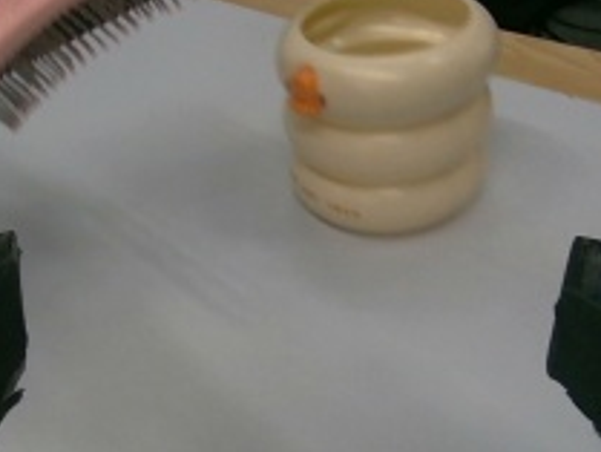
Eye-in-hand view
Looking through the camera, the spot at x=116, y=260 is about 13.3 inches away.
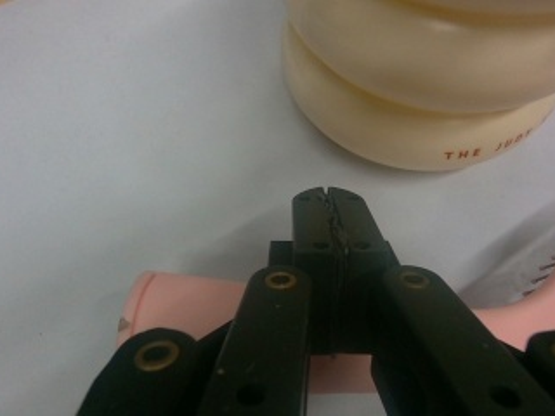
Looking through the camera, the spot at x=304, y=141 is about 5.8 inches away.
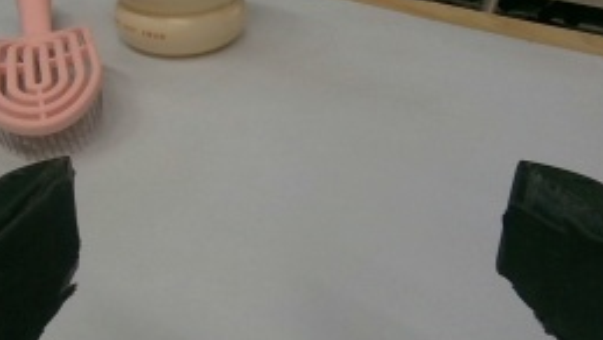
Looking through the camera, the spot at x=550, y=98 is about 13.5 inches away.
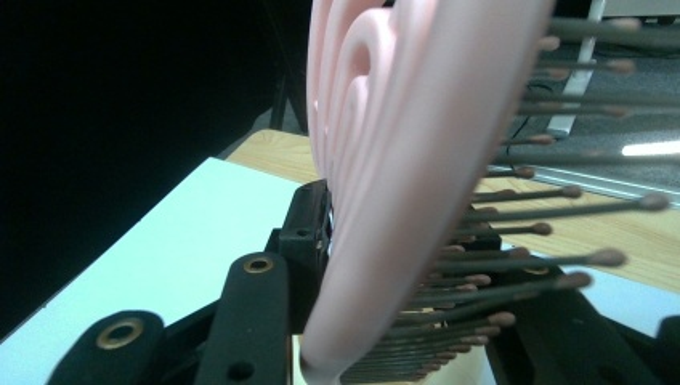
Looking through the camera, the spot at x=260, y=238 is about 14.1 inches away.
